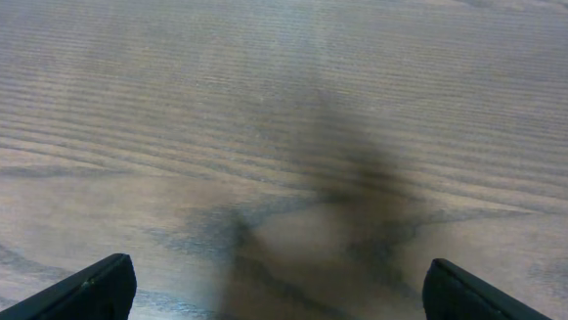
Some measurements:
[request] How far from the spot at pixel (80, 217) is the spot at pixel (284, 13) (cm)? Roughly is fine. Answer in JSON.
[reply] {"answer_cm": 22}
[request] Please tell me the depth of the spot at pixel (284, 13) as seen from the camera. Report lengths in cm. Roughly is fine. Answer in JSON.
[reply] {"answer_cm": 27}
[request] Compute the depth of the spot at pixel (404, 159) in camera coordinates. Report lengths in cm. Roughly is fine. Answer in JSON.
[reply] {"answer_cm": 21}
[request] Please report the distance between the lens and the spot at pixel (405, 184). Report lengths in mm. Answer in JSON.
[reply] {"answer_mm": 204}
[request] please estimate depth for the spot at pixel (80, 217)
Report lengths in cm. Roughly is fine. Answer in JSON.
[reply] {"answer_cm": 19}
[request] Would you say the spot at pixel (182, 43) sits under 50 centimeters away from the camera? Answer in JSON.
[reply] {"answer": true}
